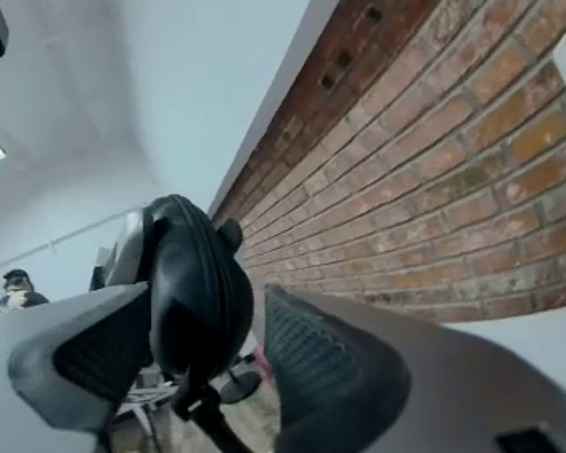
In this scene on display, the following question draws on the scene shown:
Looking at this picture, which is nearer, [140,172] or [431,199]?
[431,199]

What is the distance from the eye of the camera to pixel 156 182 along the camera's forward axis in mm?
2519

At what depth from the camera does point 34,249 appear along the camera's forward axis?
1.806 metres

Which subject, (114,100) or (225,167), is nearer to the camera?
(225,167)

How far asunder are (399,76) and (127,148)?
3.002m

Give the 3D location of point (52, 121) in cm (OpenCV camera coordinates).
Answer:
(-225.2, -95.9, 153.1)

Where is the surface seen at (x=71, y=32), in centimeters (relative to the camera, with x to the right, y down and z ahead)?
(-149.3, -139.7, 95.1)

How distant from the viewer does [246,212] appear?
1.308 m

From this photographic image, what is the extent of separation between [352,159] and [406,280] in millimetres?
358

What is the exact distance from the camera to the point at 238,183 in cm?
121.0

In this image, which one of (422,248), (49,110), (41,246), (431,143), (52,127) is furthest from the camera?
(41,246)

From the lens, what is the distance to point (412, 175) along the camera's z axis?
529mm

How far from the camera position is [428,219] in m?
0.552

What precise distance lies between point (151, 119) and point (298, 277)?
4.655 feet

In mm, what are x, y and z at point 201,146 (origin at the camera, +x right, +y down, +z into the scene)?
(-346, -343, 978)

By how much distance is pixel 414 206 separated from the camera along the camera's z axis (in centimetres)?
56.5

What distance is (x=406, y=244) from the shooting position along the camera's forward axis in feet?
2.087

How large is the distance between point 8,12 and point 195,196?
73.94 inches

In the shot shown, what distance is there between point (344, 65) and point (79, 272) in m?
2.861

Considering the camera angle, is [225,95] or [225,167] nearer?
[225,95]

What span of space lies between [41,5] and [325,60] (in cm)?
192.5

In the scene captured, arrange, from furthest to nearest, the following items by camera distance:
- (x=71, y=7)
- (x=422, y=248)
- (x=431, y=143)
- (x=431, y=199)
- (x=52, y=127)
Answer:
(x=52, y=127) → (x=71, y=7) → (x=422, y=248) → (x=431, y=199) → (x=431, y=143)

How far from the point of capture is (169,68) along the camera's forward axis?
821 mm
